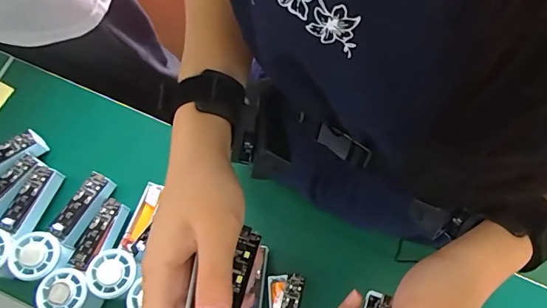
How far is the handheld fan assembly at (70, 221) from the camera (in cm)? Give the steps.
Opposite edges: (12, 277), (115, 184)
Actual size: about 17.5 cm
Apparent size = sqrt((115 - 12)^2 + (277 - 184)^2) = 139 px
Focal length: about 410 px
Depth = focal length * actual size / apparent size = 410 * 17.5 / 139 = 51.6 cm
